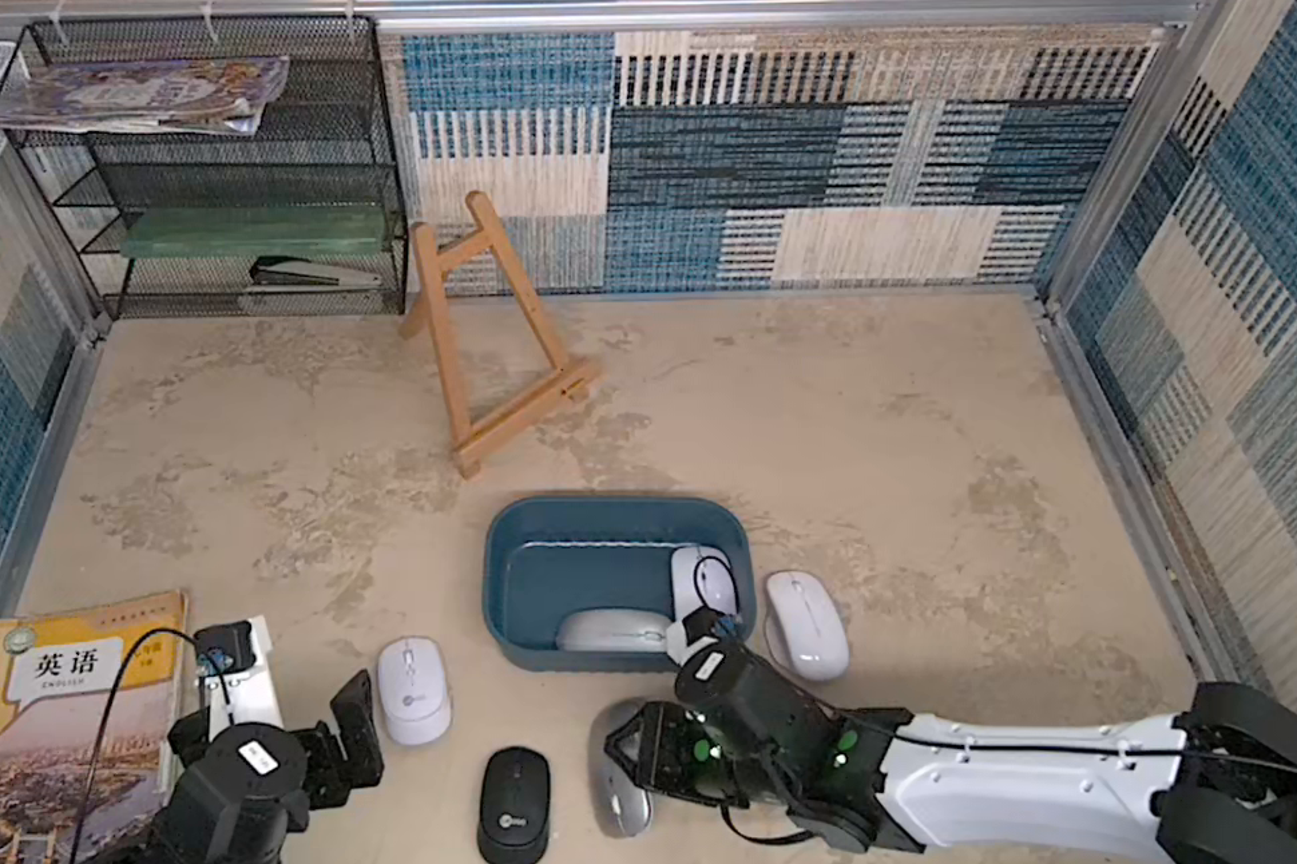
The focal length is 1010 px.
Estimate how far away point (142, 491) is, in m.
1.06
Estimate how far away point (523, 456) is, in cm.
108.3
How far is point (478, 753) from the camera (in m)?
0.89
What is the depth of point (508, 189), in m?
1.15
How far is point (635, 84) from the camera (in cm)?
105.1
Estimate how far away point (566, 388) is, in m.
1.08
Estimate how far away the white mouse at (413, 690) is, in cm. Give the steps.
Opposite edges: (413, 633), (413, 748)
Actual span ≈ 10.0 cm
Span in pixels = 748 - 633 = 115 px
Depth = focal length × actual span / span in pixels = 1010 × 10.0 / 115 = 87.8 cm
